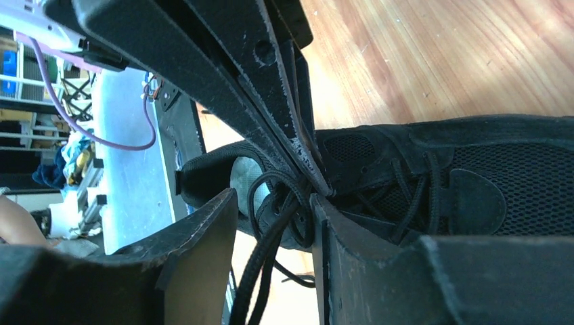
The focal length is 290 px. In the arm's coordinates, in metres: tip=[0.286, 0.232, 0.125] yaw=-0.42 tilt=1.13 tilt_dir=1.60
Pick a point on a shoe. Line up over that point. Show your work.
Shoe: pixel (469, 175)
Going straight down, the gripper lands at: (374, 190)
Gap right in the image: about 0.080 m
Gap up in the image: about 0.009 m
Image right, in the arm's axes = (cos(yaw), sin(yaw)) = (cos(-0.42), sin(-0.42)) = (0.913, -0.408)
Image up, in the arm's axes = (-sin(yaw), cos(yaw)) = (0.408, 0.913)
Move = gap right * image right + gap up * image up = 0.080 * (0.913, -0.408) + 0.009 * (0.408, 0.913) = (0.077, -0.024) m
New position = tip + move = (0.286, 0.232) + (0.077, -0.024) = (0.363, 0.208) m
Distance to move = sqrt(0.077^2 + (-0.024)^2) = 0.081 m
Lined up to begin with (within 0.02 m)? 0.081 >= 0.02, so no
